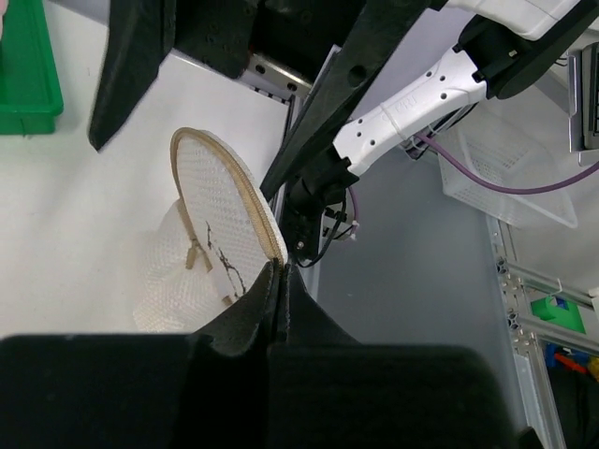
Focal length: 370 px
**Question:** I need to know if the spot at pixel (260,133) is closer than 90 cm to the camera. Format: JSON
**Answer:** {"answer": true}

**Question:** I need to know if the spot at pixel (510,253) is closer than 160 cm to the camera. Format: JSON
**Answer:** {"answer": true}

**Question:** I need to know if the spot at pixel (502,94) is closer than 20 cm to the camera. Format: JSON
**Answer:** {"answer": false}

